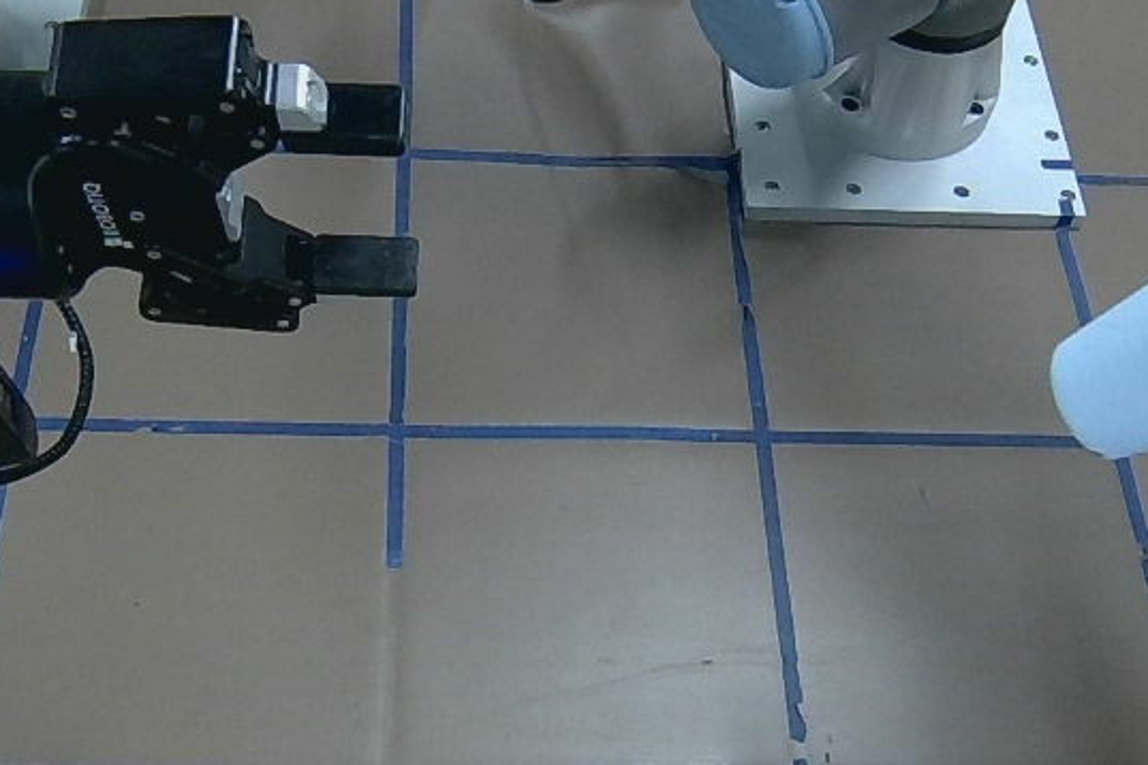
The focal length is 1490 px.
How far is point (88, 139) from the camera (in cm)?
46.4
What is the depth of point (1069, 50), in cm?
118.0
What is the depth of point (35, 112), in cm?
47.0
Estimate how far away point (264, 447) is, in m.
0.957
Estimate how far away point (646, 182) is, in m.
1.087
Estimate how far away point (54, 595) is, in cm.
90.1
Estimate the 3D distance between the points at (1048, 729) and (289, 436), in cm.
50.3
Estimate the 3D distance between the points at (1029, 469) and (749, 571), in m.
0.208
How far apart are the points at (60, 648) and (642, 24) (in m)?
0.659
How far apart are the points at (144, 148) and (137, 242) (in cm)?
5.0
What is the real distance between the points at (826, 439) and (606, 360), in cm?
15.6
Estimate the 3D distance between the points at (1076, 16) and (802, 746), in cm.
70.2
